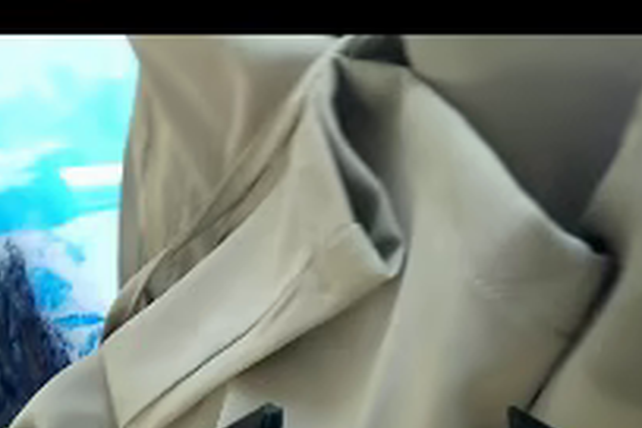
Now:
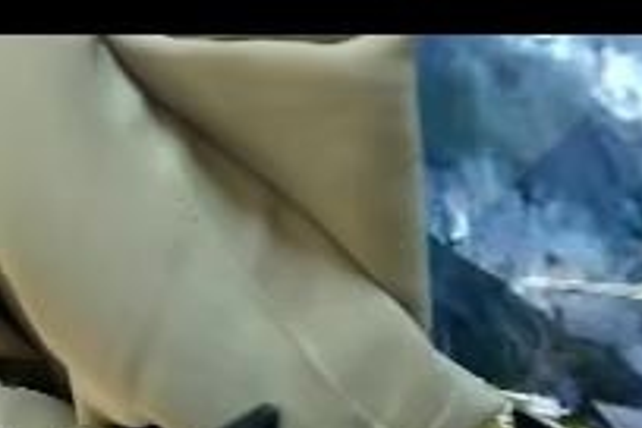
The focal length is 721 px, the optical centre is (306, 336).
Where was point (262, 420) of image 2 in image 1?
on the gripper
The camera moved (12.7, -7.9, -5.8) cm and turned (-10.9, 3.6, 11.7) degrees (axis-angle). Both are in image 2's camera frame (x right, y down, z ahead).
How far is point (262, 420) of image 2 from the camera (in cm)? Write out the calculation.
Match in image 1: it moves with the camera, so can't triangulate
Depth ≈ 15.5 cm
